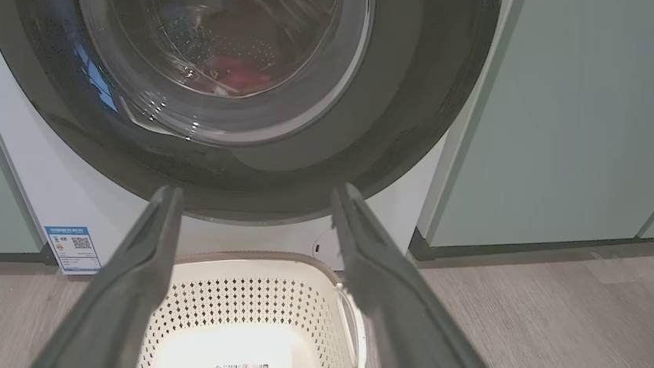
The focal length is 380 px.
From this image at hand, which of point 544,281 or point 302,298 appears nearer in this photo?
point 302,298

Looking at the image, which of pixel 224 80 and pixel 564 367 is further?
pixel 564 367

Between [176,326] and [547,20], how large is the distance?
65.2 cm

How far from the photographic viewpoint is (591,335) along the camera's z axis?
2.347 feet

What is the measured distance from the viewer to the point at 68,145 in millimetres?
425

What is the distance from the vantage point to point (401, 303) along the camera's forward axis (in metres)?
0.074

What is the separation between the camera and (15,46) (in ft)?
1.124

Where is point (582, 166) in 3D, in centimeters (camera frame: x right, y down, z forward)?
(39.0, -2.9, 64.4)

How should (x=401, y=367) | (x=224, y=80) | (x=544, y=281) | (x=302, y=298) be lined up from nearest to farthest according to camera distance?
(x=401, y=367)
(x=224, y=80)
(x=302, y=298)
(x=544, y=281)

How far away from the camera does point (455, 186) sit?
623mm

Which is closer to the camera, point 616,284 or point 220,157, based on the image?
point 220,157

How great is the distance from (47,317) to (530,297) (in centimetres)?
85.1

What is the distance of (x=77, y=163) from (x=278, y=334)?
0.398 meters

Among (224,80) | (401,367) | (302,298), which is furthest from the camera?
(302,298)

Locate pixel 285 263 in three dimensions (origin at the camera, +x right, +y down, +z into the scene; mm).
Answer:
(-61, 115, 569)

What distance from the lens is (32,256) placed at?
617mm

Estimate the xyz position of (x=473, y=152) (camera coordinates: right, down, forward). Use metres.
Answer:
(0.207, -0.047, 0.583)

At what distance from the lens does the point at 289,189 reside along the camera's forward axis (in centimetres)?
49.1

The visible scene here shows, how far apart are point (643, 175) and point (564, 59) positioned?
1.024ft

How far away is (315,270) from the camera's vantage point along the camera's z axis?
1.841ft

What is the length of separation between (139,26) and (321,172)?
0.918 ft

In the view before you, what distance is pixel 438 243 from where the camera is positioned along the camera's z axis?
707 mm

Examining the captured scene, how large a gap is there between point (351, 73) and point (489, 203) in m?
0.358
